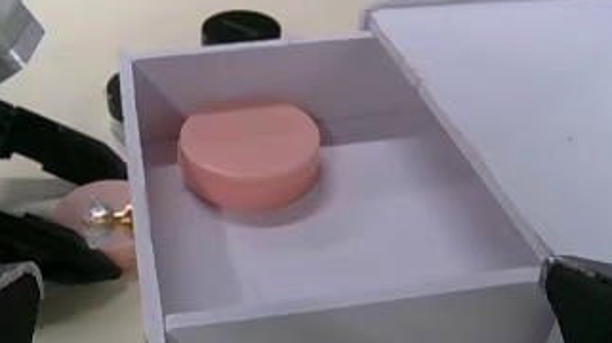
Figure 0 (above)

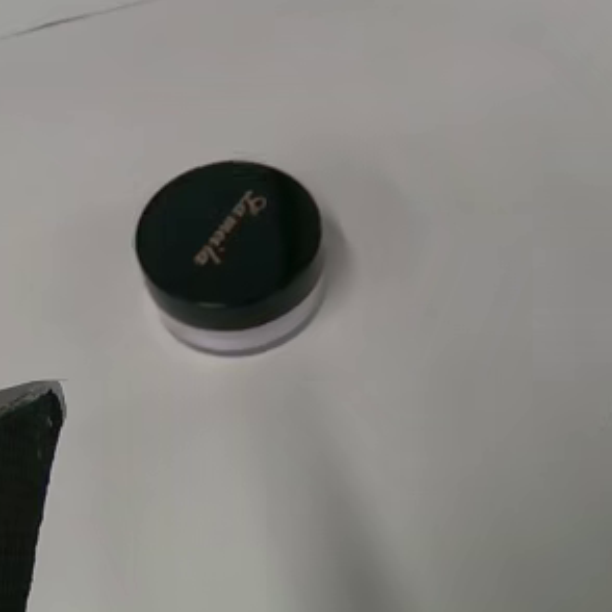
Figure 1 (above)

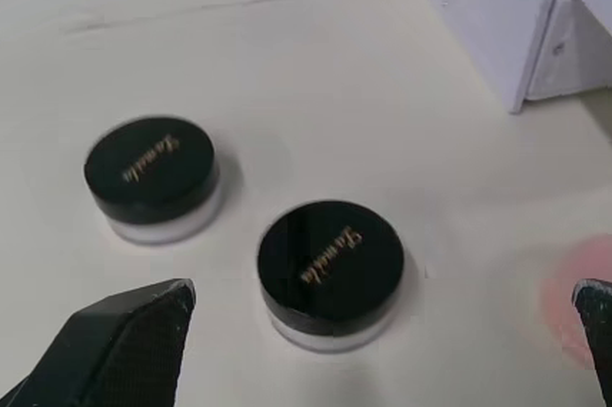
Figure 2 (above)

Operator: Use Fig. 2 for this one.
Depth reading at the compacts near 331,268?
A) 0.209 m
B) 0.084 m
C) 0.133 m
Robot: A) 0.209 m
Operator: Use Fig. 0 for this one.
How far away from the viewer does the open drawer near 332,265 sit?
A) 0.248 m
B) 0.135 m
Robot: A) 0.248 m
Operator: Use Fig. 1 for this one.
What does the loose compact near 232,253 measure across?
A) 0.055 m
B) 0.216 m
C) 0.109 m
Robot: A) 0.055 m
